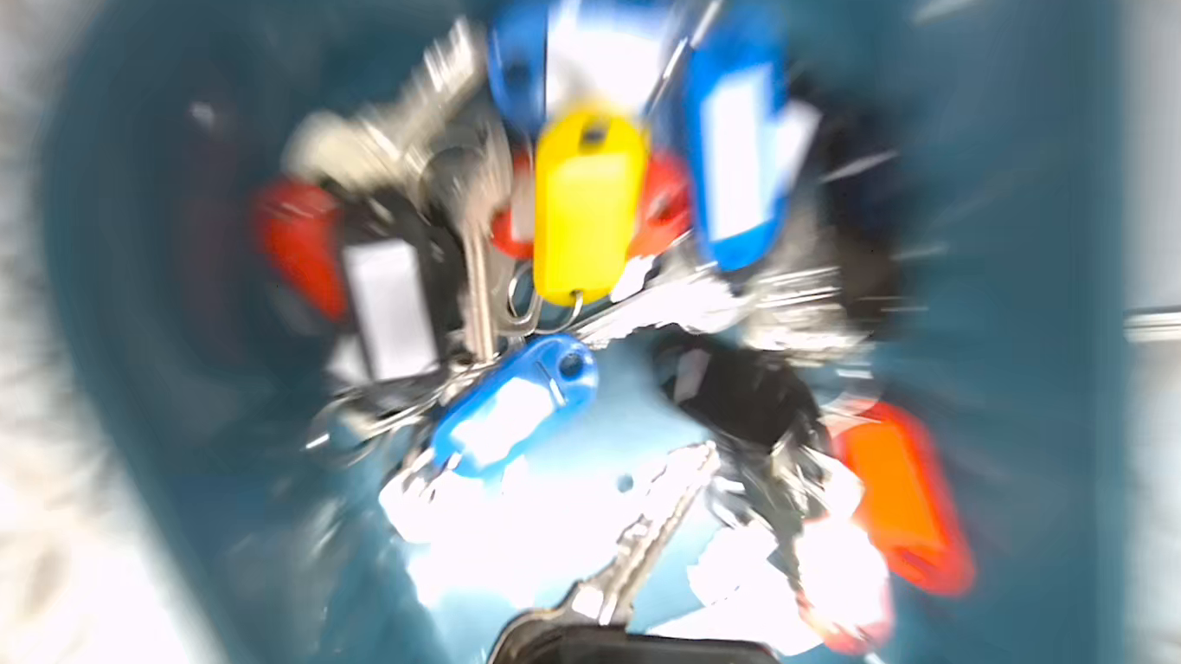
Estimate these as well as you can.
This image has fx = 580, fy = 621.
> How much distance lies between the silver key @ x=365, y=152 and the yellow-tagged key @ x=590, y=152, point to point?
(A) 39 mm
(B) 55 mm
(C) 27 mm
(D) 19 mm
(B) 55 mm
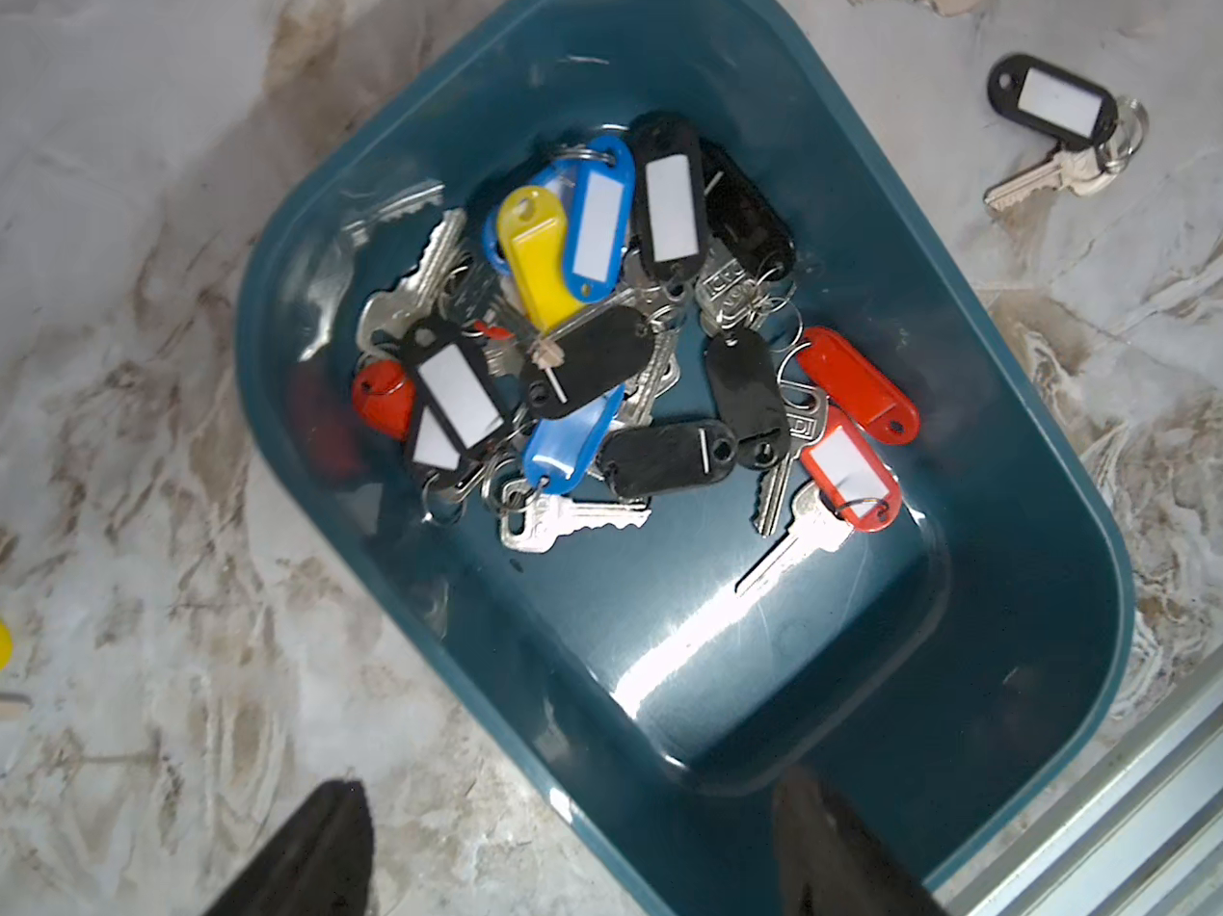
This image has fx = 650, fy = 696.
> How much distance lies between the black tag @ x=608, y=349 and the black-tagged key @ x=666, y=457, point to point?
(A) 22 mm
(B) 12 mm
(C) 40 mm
(C) 40 mm
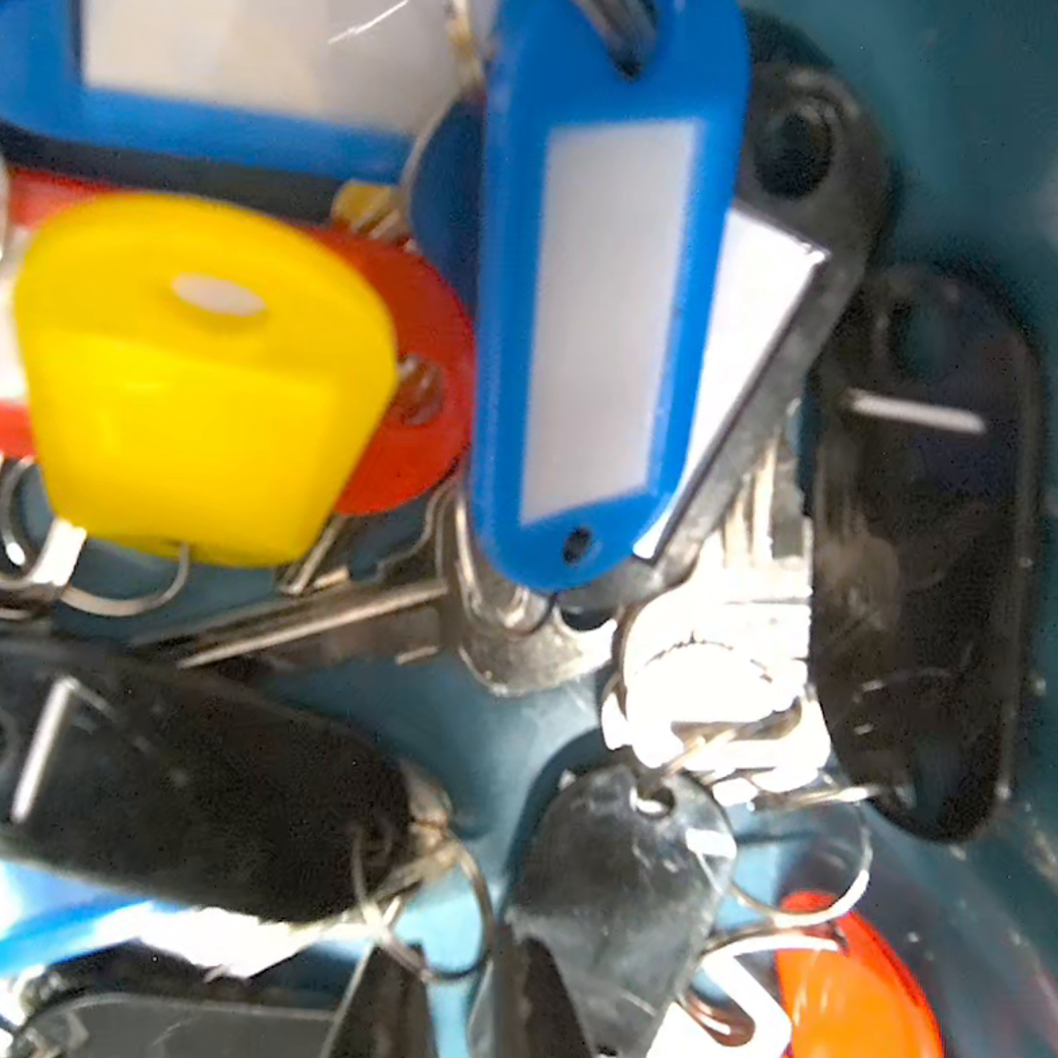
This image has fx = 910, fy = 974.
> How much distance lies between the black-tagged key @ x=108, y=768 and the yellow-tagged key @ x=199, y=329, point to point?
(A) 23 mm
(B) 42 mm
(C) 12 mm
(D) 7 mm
(B) 42 mm
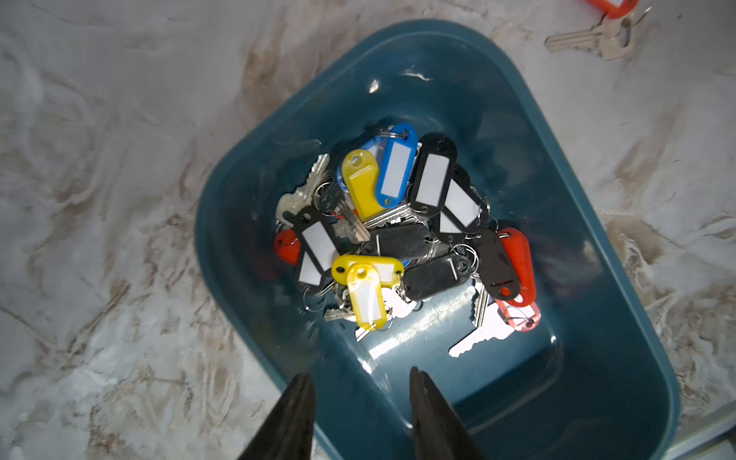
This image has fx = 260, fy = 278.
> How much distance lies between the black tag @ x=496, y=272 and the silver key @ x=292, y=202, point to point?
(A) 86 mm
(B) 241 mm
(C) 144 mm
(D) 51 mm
(C) 144 mm
